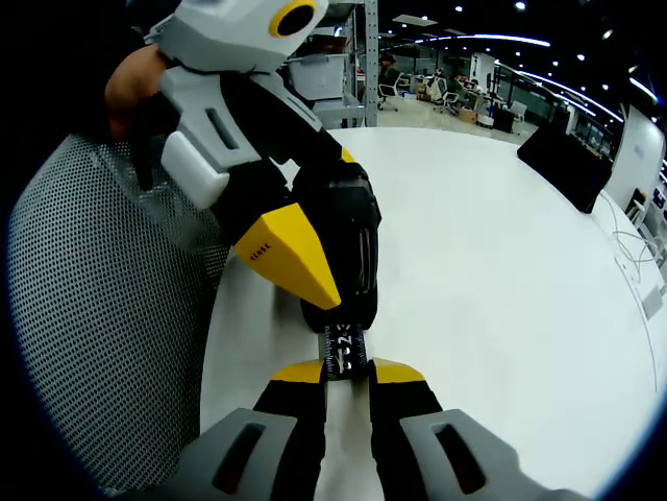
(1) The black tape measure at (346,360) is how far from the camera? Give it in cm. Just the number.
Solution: 11.4
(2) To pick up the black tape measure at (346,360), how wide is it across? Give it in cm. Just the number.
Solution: 2.3
